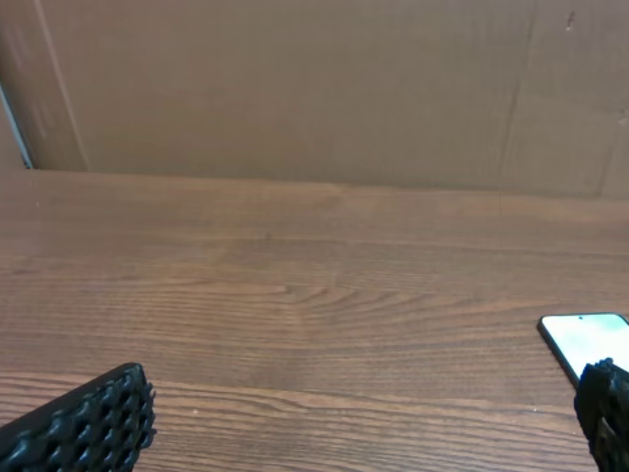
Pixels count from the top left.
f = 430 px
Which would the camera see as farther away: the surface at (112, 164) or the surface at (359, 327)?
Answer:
the surface at (112, 164)
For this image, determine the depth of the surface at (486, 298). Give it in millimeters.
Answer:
382 mm
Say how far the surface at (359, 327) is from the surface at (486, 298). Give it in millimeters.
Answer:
126 mm
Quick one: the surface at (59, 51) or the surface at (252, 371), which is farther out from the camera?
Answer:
the surface at (59, 51)
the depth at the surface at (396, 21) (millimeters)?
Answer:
506 mm
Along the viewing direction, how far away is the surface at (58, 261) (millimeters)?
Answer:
463 mm
